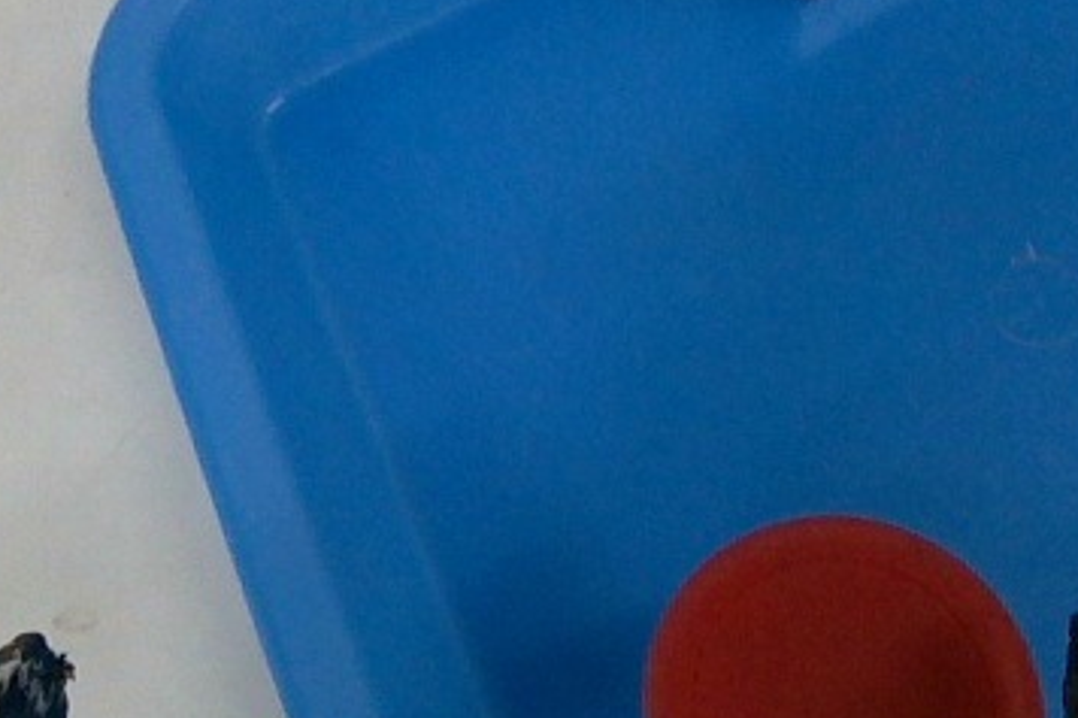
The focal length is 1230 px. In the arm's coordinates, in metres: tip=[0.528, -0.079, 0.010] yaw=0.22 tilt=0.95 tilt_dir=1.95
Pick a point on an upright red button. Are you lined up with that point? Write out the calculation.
Upright red button: pixel (846, 713)
Going straight down, the gripper lands at: (617, 703)
Gap right in the picture ~ 0.021 m
Gap up in the picture ~ -0.003 m
Picture right, in the arm's axes = (cos(yaw), sin(yaw)) = (cos(0.22), sin(0.22)) = (0.976, 0.218)
Picture up, in the arm's axes = (-sin(yaw), cos(yaw)) = (-0.218, 0.976)
Move = gap right * picture right + gap up * picture up = 0.021 * (0.976, 0.218) + (-0.003) * (-0.218, 0.976) = (0.021, 0.002) m
New position = tip + move = (0.528, -0.079) + (0.021, 0.002) = (0.549, -0.077) m
Distance to move = sqrt(0.021**2 + 0.002**2) = 0.021 m
Lined up (within 0.02 m)? 0.021 >= 0.02, so no
